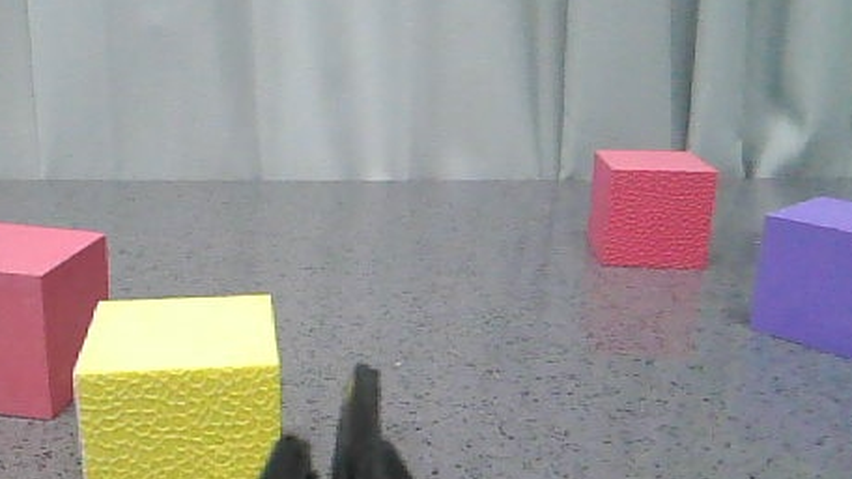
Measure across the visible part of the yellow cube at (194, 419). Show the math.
Actual size ≈ 5.9 cm
Opposite edges: (80, 426), (279, 414)
Apparent size = √((279 - 80)² + (426 - 414)²) = 199 px
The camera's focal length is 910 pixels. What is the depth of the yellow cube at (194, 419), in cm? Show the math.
Depth = focal length · actual size / apparent size = 910 · 5.9 / 199 = 27.0 cm
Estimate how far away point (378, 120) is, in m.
0.776
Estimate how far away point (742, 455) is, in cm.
34.2
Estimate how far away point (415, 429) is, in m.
0.360
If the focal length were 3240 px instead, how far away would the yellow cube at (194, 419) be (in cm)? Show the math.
Depth = focal length · actual size / apparent size = 3240 · 5.9 / 199 = 96.1 cm
